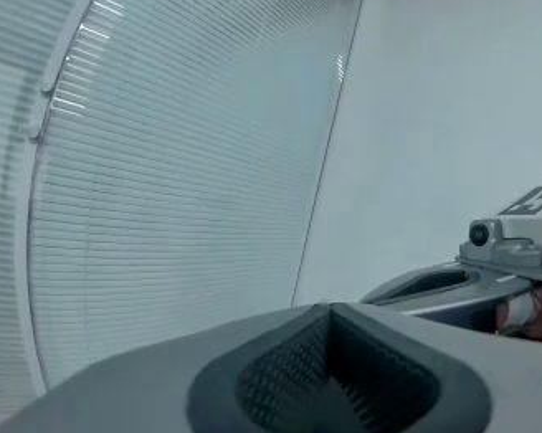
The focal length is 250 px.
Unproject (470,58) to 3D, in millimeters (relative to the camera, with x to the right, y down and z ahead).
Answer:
(991, -806, 855)

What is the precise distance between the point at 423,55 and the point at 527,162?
0.793 meters

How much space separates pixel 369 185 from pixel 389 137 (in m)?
0.268

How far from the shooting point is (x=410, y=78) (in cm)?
104.8

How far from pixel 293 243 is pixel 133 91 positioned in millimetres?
926

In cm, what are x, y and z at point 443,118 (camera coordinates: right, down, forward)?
(81.5, -46.6, 94.4)

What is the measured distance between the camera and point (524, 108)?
703mm

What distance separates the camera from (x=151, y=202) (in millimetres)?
763

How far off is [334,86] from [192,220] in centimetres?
95.9

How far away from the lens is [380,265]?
3.595 ft

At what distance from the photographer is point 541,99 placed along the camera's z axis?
2.120ft

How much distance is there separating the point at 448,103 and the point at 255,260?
46.85 inches

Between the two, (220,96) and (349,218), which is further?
(349,218)

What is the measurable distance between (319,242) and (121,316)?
0.922 meters

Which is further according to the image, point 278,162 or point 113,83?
point 278,162

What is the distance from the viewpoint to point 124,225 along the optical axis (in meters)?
0.726

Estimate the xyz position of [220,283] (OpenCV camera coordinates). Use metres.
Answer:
(-0.203, 0.266, 1.009)

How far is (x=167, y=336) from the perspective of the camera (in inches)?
35.24

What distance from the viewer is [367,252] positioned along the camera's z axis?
3.735 ft

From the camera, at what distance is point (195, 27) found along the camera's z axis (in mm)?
676
